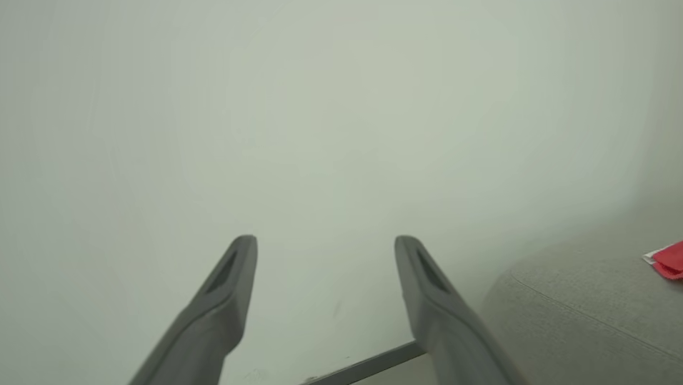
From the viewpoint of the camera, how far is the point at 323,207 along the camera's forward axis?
0.644 metres

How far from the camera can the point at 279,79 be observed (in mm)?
566

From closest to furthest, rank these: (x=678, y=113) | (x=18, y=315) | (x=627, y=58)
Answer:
(x=18, y=315) → (x=627, y=58) → (x=678, y=113)

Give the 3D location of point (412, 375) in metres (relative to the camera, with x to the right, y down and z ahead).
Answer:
(0.164, 0.420, 0.766)

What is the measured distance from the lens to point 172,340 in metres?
0.067

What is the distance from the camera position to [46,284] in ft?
1.563

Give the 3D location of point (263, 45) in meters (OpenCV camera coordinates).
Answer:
(-0.120, -0.224, 0.546)

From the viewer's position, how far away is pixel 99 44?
46.1 cm

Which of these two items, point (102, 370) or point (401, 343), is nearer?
point (102, 370)

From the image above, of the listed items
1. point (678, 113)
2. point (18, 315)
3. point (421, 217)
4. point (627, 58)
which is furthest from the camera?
point (678, 113)

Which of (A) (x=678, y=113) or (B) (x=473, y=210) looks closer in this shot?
(B) (x=473, y=210)

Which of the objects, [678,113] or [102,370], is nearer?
[102,370]

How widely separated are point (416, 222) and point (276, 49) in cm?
43.0

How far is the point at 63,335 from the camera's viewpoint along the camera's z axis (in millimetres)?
493

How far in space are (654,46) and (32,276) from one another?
4.727ft

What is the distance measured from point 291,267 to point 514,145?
56.3 cm

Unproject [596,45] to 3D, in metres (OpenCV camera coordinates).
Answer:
(0.597, -0.343, 0.831)

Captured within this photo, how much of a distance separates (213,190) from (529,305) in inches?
19.73

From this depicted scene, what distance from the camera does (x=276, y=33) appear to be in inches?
21.65

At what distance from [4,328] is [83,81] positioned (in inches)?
14.70

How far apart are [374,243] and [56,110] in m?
0.557

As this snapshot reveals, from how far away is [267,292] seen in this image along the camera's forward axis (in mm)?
625

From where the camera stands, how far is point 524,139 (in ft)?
2.645
